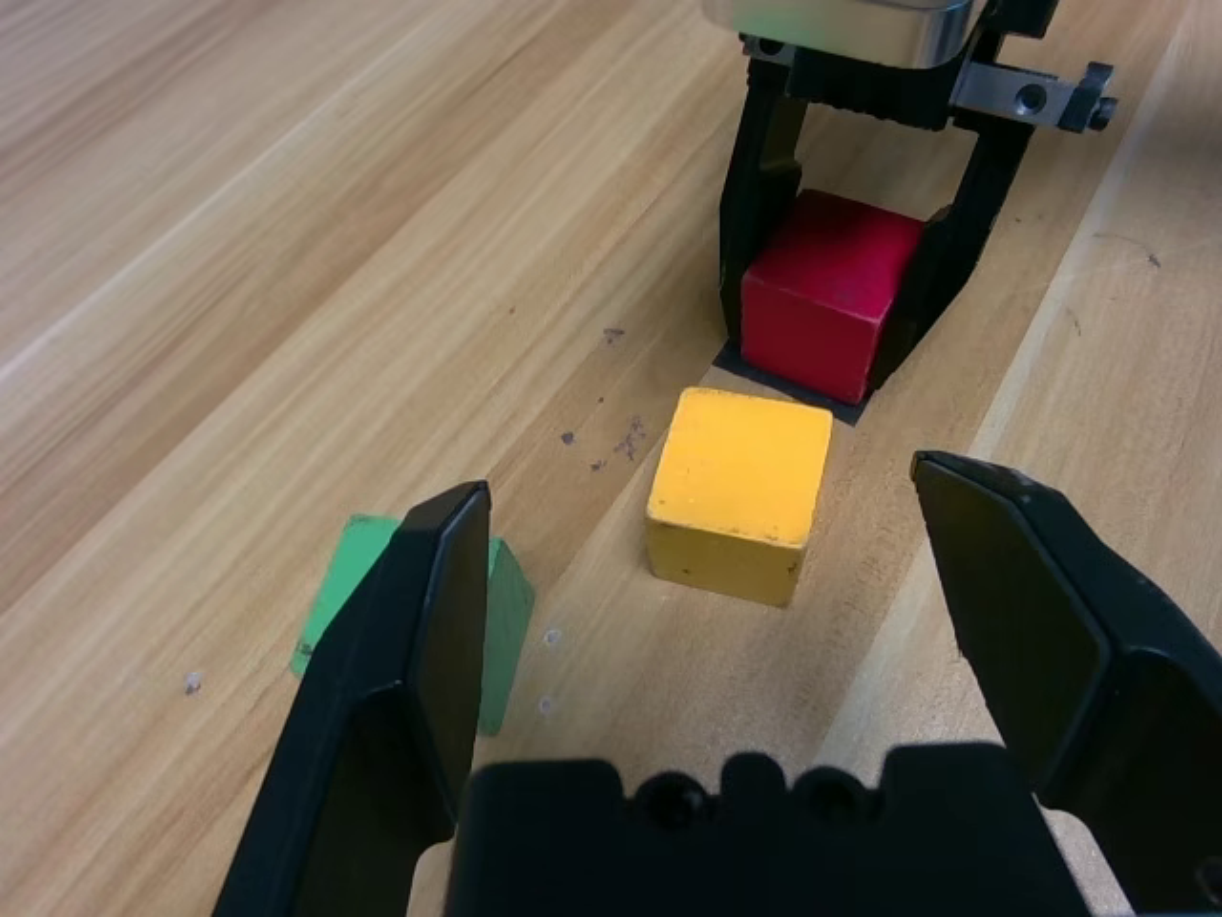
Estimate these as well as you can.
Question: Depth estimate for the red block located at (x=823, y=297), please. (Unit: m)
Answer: I'd estimate 0.208 metres.

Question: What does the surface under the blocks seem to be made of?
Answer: It seems to be made of wood or a wood-look material.

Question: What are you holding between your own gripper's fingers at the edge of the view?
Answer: Nothing, the fingers are open

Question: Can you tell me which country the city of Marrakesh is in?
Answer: Marrakesh is in Morocco.

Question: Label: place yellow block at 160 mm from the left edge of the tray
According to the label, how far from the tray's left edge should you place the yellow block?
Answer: 160 mm

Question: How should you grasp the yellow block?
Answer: Squarely, by two opposite sides

